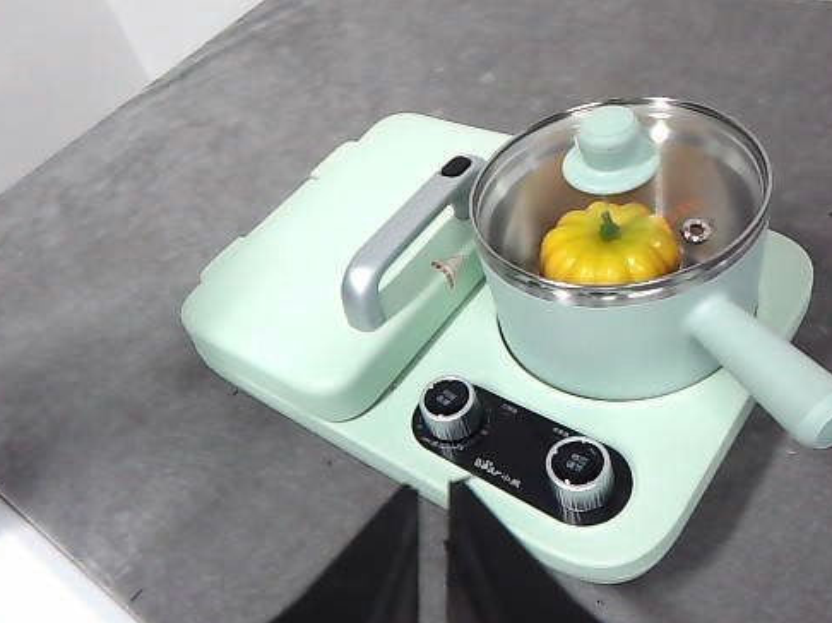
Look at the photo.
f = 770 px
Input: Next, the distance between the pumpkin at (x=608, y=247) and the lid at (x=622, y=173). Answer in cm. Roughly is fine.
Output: 6
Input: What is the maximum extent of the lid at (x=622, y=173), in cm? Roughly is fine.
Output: 15
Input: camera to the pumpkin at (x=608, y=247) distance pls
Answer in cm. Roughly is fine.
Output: 44
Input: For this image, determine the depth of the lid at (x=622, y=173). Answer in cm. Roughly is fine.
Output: 40
